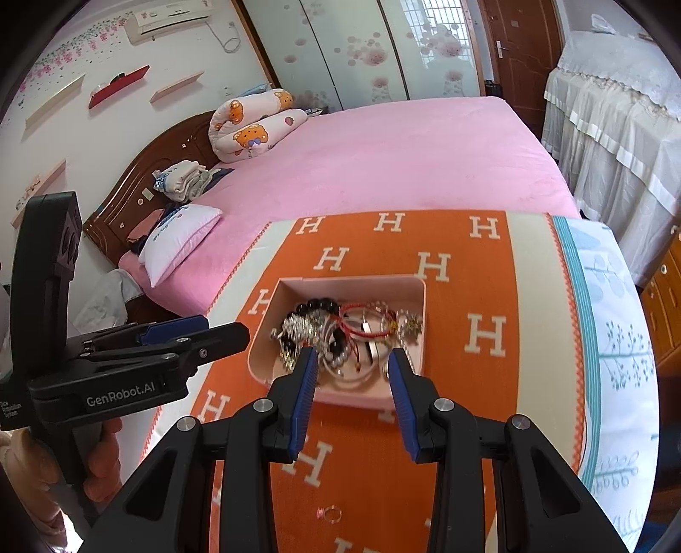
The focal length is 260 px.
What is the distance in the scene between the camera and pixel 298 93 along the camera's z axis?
86.65 inches

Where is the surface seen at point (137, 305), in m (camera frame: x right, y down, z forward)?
(-1.101, 0.063, 1.019)

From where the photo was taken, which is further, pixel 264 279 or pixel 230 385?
pixel 264 279

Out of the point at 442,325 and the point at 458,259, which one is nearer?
the point at 442,325

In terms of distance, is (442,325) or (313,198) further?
(313,198)

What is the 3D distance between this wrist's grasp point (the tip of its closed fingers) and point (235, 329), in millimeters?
77

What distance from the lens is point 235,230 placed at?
84.6 centimetres

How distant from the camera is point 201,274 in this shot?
2.467ft

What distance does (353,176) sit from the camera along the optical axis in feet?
2.734

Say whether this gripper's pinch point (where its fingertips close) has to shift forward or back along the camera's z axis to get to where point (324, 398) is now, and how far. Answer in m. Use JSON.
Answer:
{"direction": "forward", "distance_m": 0.108}

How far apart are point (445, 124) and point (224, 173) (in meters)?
1.349

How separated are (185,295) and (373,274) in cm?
76.5

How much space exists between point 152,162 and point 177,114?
50.4cm

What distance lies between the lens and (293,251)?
1.421 feet

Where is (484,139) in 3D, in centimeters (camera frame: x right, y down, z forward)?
(51.0, -58.8, 78.8)

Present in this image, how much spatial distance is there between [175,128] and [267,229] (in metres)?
1.738

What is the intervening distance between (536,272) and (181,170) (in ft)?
5.829

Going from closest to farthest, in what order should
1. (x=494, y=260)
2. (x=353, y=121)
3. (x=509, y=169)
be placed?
(x=494, y=260) → (x=509, y=169) → (x=353, y=121)

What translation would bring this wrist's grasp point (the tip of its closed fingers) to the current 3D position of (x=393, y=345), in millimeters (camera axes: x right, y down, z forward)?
(43, 18, 138)

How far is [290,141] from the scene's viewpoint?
4.766 feet

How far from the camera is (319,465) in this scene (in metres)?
0.212

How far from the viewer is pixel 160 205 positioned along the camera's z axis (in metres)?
1.318

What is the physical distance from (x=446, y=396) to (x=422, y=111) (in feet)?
5.040

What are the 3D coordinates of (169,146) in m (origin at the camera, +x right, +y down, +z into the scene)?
(-1.286, -1.030, 1.300)

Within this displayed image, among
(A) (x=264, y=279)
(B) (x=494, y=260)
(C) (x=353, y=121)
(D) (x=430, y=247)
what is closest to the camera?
(B) (x=494, y=260)

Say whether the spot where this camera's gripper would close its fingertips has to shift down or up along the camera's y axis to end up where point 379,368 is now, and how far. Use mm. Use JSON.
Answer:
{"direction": "down", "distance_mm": 41}

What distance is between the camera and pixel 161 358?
89 millimetres
